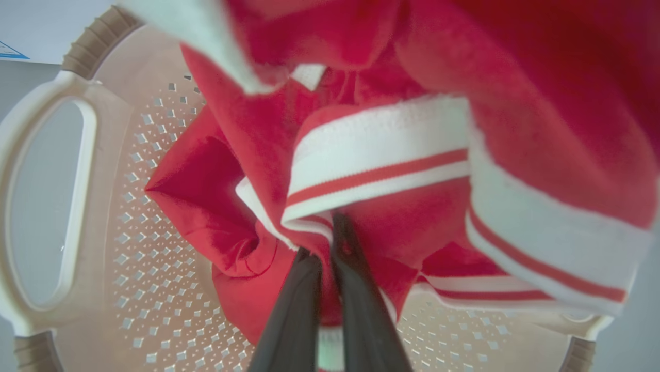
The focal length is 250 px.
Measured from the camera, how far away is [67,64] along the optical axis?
101mm

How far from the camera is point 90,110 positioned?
4.52 inches

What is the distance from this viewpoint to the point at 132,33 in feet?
0.378

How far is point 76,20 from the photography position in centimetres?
17.7

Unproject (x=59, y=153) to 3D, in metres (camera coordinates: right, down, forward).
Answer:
(-0.171, -0.030, 0.149)

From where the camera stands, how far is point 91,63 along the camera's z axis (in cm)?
10.9

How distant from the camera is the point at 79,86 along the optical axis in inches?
4.21

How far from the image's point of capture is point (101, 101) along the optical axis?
119mm

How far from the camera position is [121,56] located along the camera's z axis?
0.117 meters
